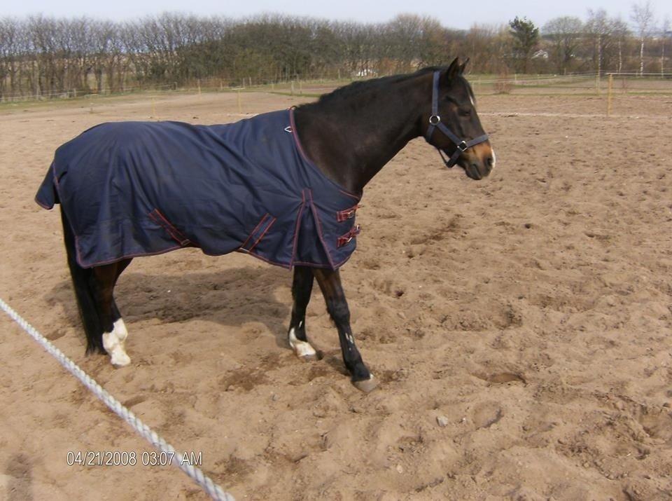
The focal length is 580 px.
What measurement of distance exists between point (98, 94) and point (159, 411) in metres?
42.0

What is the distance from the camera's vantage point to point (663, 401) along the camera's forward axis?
9.52 ft

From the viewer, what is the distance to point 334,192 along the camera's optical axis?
3242 mm

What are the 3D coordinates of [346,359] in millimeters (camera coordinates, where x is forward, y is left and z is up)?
(3459, -65, -653)

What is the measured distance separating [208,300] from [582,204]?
4.20 m

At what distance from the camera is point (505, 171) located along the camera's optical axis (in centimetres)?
813

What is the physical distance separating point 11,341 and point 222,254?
1772mm

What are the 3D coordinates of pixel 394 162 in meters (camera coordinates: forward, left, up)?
(9.52, -0.96, 1.44)

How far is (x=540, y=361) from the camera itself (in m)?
3.42

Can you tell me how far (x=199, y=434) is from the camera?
9.68 feet

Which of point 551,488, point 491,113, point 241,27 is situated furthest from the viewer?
point 241,27

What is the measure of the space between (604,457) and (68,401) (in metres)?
2.80

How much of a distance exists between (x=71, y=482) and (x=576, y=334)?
301 centimetres

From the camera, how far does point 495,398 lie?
119 inches

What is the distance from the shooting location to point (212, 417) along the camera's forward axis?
312cm

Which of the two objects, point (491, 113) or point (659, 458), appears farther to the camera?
point (491, 113)

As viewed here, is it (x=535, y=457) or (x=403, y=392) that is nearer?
(x=535, y=457)

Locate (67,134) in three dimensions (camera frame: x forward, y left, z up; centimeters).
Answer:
(1395, 648, 280)

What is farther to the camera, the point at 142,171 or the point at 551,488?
the point at 142,171

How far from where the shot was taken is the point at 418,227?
6.16 metres

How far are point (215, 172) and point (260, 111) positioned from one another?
18979 mm

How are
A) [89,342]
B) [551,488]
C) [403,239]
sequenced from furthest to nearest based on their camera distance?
[403,239] > [89,342] > [551,488]

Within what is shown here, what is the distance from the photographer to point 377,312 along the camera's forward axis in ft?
14.0
